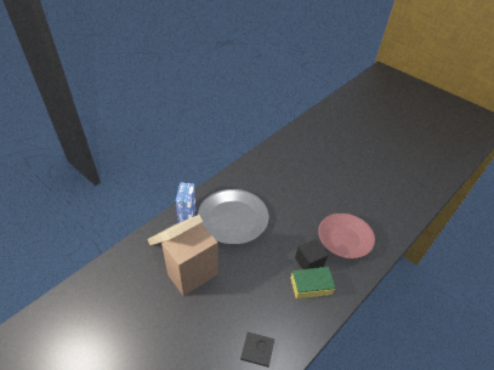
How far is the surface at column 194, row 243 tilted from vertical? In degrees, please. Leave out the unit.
90
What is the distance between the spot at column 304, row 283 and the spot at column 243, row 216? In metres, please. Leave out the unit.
0.265
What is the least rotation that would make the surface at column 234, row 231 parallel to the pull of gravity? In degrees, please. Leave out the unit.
87
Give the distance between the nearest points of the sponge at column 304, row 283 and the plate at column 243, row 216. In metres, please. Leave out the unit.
0.137
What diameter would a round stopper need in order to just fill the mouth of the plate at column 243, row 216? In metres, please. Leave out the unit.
0.185
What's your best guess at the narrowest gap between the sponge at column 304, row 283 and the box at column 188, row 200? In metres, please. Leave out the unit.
0.294
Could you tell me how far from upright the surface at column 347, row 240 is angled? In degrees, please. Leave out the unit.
90
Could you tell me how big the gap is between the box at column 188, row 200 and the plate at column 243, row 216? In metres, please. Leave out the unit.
0.010
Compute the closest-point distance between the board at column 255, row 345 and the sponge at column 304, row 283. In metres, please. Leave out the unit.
0.119
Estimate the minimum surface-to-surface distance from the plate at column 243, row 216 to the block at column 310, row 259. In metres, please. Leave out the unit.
0.106
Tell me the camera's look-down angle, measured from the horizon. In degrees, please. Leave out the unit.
46
